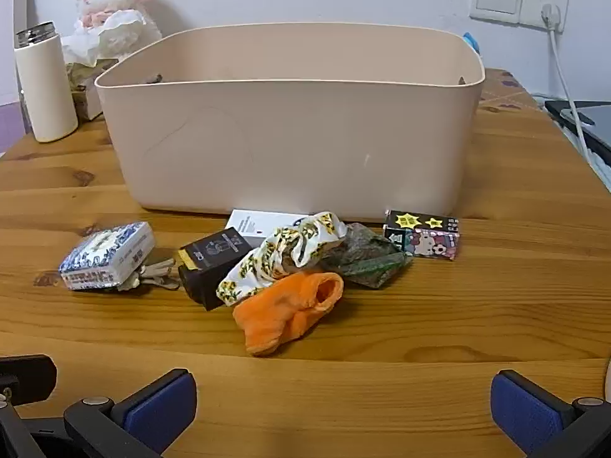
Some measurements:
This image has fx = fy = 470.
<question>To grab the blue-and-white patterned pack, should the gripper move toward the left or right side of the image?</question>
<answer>left</answer>
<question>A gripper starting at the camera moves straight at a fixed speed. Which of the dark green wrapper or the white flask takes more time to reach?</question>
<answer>the white flask</answer>
